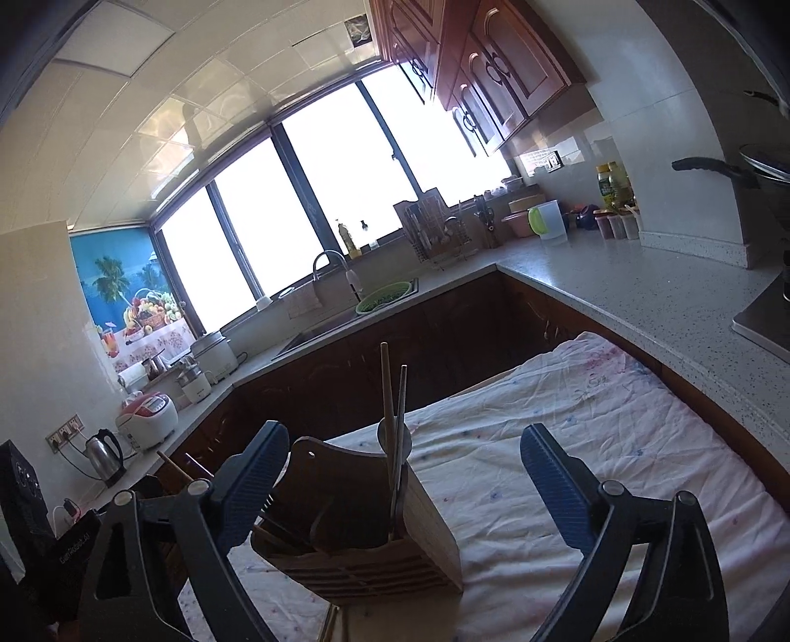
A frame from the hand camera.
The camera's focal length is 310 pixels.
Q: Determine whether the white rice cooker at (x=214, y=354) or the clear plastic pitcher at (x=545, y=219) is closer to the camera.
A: The clear plastic pitcher, I think.
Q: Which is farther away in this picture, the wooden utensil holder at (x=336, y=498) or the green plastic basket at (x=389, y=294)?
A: Probably the green plastic basket.
